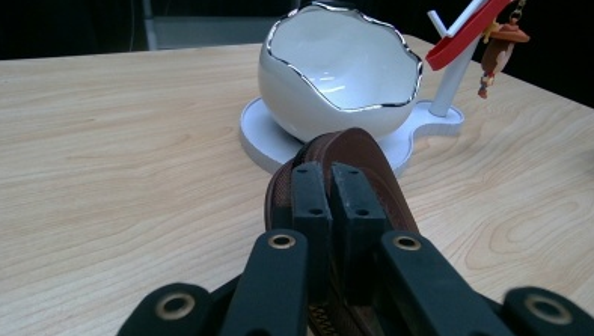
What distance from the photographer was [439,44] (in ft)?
1.002

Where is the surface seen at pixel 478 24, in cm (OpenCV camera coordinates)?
(16.3, -12.8, 29.5)

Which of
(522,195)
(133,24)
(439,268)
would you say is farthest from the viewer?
(133,24)

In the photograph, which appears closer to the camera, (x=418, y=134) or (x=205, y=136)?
(x=205, y=136)

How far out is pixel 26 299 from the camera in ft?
0.554

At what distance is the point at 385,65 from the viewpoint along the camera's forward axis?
30.5 cm

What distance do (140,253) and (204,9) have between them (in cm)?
175.9

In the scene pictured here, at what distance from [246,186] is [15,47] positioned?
1.843 meters

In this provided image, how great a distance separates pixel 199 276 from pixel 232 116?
0.193 m

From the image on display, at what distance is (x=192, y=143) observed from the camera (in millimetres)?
297

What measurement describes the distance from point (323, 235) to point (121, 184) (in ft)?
0.712

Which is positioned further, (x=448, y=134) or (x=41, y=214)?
(x=448, y=134)

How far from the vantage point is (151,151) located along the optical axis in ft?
0.922

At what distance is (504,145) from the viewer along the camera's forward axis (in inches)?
14.34

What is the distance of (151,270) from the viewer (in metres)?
0.191

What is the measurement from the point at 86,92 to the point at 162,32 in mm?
1457

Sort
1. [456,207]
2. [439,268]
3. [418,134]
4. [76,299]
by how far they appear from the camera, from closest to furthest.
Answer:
[439,268]
[76,299]
[456,207]
[418,134]

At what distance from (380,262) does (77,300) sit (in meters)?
0.175

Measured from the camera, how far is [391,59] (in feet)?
0.983

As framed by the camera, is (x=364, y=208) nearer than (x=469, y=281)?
Yes

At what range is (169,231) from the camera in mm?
216

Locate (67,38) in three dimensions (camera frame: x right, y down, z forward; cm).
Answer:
(-97.3, -54.8, 136.7)

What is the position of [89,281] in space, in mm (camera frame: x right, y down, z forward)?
(-117, 64, 181)
